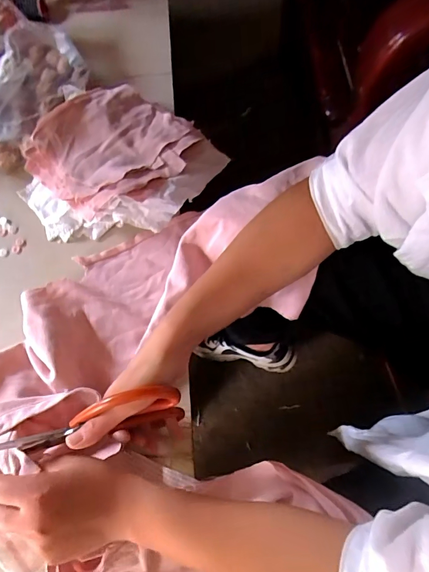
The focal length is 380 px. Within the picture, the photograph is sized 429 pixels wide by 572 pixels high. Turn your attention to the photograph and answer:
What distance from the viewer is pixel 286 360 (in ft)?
2.72

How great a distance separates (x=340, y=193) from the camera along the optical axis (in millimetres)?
354

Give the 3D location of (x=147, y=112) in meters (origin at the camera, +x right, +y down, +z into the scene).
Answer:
(-0.106, -0.267, 0.589)

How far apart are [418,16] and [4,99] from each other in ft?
1.99

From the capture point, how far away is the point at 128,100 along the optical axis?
59.1 cm

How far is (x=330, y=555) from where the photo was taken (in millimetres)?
308

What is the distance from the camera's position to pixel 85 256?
21.03 inches

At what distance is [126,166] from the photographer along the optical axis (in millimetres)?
534

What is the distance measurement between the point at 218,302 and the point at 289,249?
8.6 cm

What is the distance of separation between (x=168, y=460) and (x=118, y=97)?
52.5cm

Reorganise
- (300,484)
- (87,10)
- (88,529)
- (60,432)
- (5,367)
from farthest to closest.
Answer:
(87,10) > (5,367) > (300,484) > (60,432) > (88,529)

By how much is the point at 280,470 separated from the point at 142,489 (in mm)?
158

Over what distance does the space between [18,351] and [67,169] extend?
0.26m

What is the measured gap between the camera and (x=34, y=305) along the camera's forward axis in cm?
45.0

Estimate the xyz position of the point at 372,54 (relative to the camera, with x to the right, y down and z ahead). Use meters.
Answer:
(0.254, -0.373, 0.634)

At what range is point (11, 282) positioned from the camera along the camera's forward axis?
522 mm

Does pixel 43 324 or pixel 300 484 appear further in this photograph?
pixel 43 324

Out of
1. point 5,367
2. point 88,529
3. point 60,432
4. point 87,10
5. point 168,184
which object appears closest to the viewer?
point 88,529

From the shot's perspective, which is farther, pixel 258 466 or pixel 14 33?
pixel 14 33

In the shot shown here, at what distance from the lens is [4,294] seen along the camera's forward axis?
0.52 metres

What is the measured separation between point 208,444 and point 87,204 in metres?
0.59

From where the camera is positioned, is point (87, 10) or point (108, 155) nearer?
point (108, 155)

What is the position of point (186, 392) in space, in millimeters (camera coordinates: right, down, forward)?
(-35, 128, 443)
